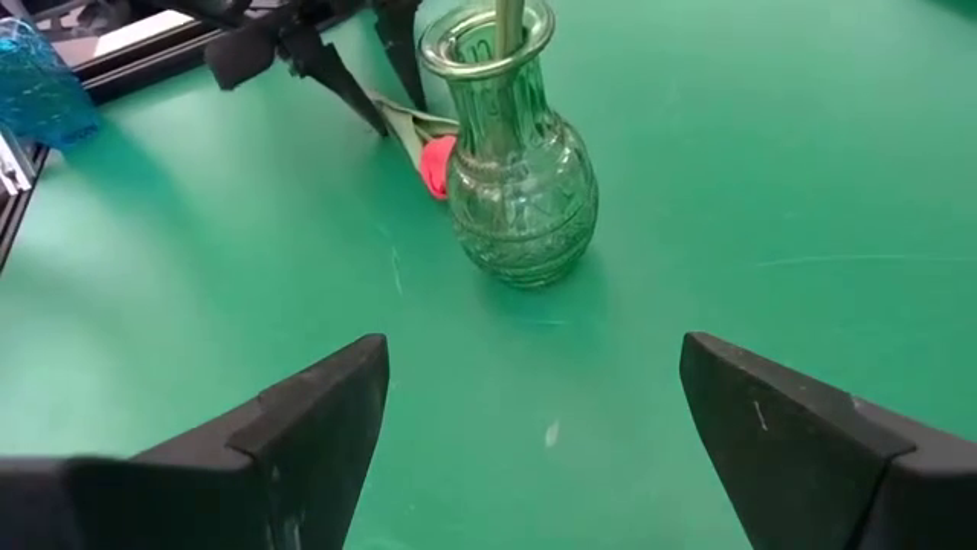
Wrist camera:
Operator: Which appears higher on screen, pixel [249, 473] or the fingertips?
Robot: The fingertips.
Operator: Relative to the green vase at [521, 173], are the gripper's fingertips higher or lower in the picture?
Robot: Lower.
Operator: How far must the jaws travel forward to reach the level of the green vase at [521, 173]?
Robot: 4.4 inches.
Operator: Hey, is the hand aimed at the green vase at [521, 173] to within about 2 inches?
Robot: Yes.
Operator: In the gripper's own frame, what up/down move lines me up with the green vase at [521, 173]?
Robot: Up 0.8 inches.
